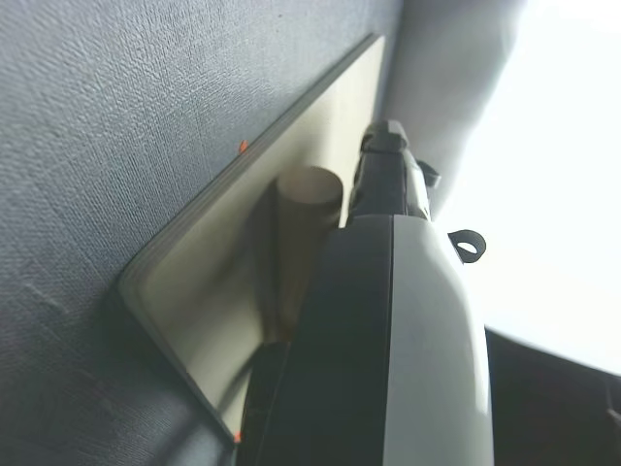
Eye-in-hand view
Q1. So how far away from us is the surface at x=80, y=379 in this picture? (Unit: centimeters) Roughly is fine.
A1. About 7 cm

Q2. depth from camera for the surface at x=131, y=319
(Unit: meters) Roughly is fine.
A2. About 0.08 m

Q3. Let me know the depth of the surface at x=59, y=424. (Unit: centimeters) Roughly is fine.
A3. About 7 cm

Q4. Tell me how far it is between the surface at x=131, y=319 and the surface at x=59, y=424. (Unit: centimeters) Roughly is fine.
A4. About 3 cm

